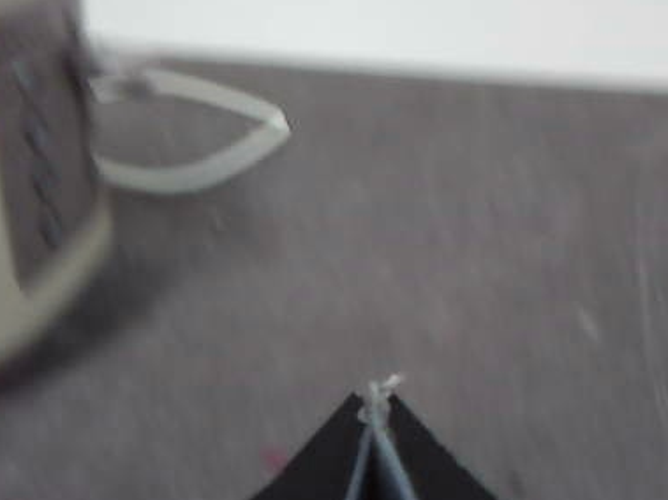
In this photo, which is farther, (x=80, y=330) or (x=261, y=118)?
(x=261, y=118)

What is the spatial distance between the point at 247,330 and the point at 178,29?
1.515 feet

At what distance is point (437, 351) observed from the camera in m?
0.36

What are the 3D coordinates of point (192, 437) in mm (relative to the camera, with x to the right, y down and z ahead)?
(-54, 73, 311)

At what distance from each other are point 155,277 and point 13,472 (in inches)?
5.45

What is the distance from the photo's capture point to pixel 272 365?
1.154 feet

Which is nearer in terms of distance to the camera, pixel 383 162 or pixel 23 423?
pixel 23 423

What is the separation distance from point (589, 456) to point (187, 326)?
18.7cm

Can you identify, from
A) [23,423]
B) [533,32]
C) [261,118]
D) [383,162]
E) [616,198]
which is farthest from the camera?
[533,32]

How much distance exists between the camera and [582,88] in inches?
28.76

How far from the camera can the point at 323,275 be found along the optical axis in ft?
1.38

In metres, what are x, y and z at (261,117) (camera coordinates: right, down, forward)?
(-0.056, -0.103, 0.621)

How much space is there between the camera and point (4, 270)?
30.4 centimetres

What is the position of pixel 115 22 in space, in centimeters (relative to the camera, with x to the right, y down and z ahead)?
(-20.2, -21.2, 75.9)

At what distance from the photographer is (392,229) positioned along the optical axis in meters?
0.47

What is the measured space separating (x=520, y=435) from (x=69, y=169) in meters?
0.22

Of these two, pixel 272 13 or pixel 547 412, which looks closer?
pixel 547 412

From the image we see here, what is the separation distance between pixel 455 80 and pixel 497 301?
386 millimetres

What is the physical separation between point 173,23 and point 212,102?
15.1 centimetres

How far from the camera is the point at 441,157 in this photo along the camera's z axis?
0.57 meters

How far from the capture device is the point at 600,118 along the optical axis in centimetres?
66.2

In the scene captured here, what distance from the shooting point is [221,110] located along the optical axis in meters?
0.63

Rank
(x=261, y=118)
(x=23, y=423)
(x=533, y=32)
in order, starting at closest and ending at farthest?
(x=23, y=423) → (x=261, y=118) → (x=533, y=32)
